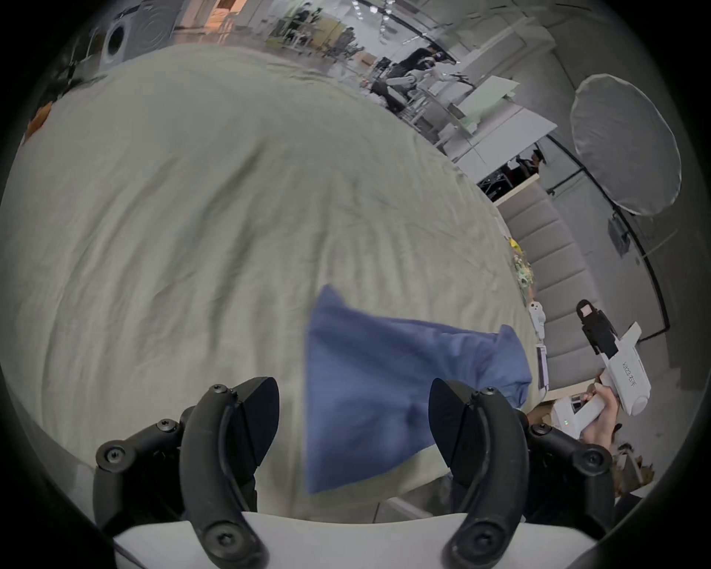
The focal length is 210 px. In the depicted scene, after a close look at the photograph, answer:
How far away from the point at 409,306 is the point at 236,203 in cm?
21.4

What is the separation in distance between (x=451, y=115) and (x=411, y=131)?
330.2 centimetres

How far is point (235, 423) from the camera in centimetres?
5.8

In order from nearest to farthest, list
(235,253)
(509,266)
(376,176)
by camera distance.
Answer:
(235,253), (376,176), (509,266)

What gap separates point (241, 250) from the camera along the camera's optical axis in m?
0.152

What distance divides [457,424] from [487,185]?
181.34 inches

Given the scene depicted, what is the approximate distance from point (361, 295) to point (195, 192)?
0.188 meters

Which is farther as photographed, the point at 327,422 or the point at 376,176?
the point at 376,176

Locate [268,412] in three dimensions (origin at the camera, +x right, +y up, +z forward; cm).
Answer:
(-4.5, -6.6, 9.0)

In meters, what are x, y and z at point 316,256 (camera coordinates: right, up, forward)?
(-0.037, 0.027, 0.192)

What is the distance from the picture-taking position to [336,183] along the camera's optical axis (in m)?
0.257

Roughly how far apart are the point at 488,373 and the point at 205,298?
0.355 m

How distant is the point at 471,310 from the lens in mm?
334

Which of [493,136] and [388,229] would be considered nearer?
[388,229]

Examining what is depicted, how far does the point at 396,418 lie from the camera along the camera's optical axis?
0.171 metres

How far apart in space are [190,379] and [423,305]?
9.90 inches

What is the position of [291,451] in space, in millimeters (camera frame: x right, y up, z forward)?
(-46, -119, 115)

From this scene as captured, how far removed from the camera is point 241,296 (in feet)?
0.463

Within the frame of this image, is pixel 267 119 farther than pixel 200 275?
Yes

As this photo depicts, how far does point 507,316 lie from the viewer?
46.1 centimetres

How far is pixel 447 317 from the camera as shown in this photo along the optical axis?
282 millimetres

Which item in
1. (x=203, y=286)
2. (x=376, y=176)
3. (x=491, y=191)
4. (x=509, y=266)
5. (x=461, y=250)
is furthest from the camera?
(x=491, y=191)

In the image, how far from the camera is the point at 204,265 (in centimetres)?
13.0
